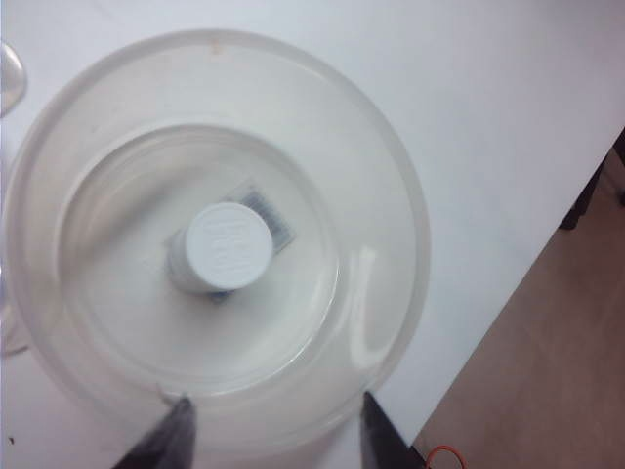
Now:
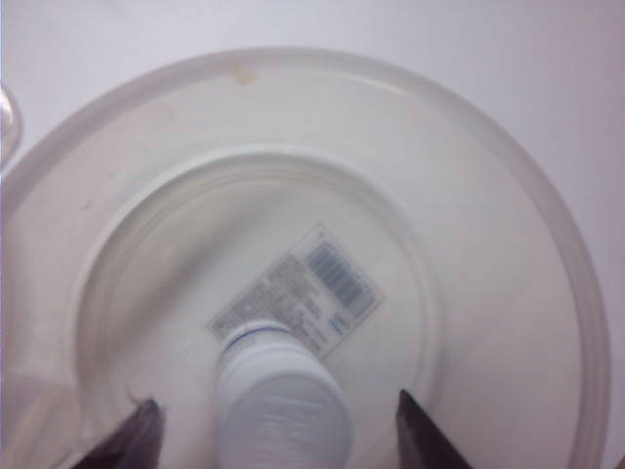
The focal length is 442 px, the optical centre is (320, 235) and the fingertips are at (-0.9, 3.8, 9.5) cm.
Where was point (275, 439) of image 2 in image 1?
[224, 248]
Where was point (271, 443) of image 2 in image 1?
[223, 251]
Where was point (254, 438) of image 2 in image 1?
[210, 251]
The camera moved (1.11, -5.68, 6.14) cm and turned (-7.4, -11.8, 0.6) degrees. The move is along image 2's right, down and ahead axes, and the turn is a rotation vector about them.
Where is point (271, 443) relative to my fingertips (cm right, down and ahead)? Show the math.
Same point in image 1: (223, 251)
Lens distortion: small
Corrected for the turn = (223, 251) rotated by (7.4, 11.8, -0.6) degrees = (315, 194)
Disparity in y = 194 - 443 = -249 px
Pixels from centre = 194 - 235 = -41 px
Depth = (focal length * move down - pixels from centre * move ahead) / disparity = (442 * (-5.68) - (-41) * 6.14) / (-249) = (-2510.56 - (-251.74)) / (-249) = -2258.82 / (-249) = 9.1 cm
Right of the camera = (x - centre x) * depth / focal length = (271 - 320) * 9.1 / 442 = -1.0 cm
Down from the camera = (y - centre y) * depth / focal length = (443 - 235) * 9.1 / 442 = 4.3 cm
Offset = (right, down, depth) - fingertips = (-1.0, 4.3, 9.1) - (-0.9, 3.8, 9.5) = (-0.1, 0.5, -0.4) cm
Is that point where the fingertips would close? yes
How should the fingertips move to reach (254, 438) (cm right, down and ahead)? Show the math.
Same point in image 1: (210, 251)
Lens distortion: small
Corrected for the turn = (210, 251) rotated by (7.4, 11.8, -0.6) degrees = (303, 195)
Disparity in y = 195 - 438 = -243 px
Pixels from centre = 195 - 235 = -40 px
Depth = (focal length * move down - pixels from centre * move ahead) / disparity = (442 * (-5.68) - (-40) * 6.14) / (-243) = (-2510.56 - (-245.6)) / (-243) = -2264.96 / (-243) = 9.3 cm
Right of the camera = (x - centre x) * depth / focal length = (254 - 320) * 9.3 / 442 = -1.4 cm
Down from the camera = (y - centre y) * depth / focal length = (438 - 235) * 9.3 / 442 = 4.3 cm
Offset = (right, down, depth) - fingertips = (-1.4, 4.3, 9.3) - (-0.9, 3.8, 9.5) = (-0.5, 0.5, -0.2) cm
Is that point where the fingertips would close? yes
